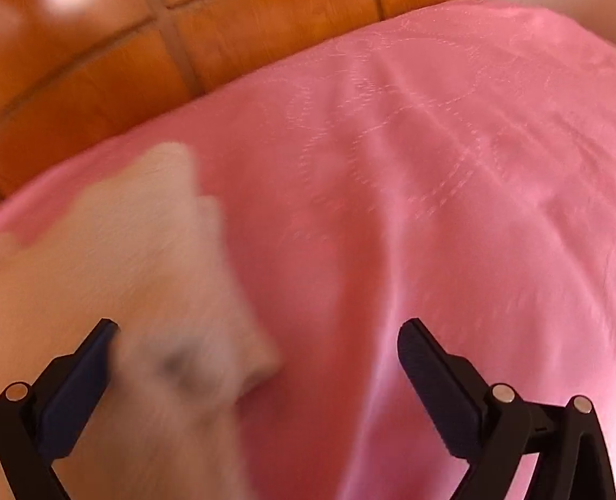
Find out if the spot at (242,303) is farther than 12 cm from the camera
Yes
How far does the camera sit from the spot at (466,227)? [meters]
0.166 m
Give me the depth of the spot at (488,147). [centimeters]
20.4 cm
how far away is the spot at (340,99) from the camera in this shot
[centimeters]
29.3 cm
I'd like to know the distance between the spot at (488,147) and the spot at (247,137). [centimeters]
20.5 cm
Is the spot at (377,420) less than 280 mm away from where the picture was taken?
Yes
